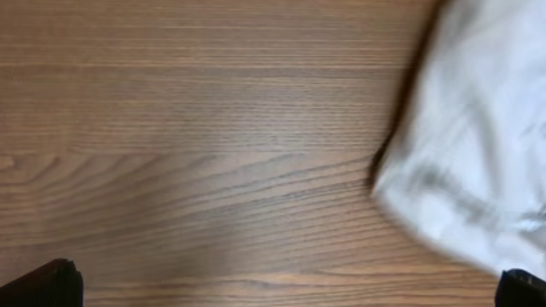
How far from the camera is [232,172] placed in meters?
0.448

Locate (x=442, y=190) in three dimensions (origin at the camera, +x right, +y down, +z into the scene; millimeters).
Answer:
(177, 38, 447)

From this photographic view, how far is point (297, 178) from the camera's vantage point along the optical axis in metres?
0.458

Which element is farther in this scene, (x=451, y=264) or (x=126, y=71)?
(x=451, y=264)

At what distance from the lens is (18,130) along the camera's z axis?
1.381 ft

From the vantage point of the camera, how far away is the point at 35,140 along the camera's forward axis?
1.386ft

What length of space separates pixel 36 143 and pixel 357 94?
0.329 m

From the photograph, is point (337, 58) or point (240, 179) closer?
point (240, 179)

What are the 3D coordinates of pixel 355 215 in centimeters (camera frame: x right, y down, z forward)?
(8.9, 6.6, 46.3)

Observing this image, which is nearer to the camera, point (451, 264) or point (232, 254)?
point (232, 254)

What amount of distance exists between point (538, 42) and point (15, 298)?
1.695 feet

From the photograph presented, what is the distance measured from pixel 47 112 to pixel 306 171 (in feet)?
0.863

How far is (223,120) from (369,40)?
0.191 meters

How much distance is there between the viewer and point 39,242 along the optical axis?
41.3 cm

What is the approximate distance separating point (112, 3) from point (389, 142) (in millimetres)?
329

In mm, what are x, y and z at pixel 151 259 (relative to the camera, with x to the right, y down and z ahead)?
(-116, 102, 427)

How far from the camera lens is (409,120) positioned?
1.501 feet

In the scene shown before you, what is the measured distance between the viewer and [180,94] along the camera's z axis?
0.449 m

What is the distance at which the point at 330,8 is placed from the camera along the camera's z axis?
19.09 inches

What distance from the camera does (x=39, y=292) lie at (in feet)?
0.274

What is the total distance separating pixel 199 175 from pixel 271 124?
0.299 feet
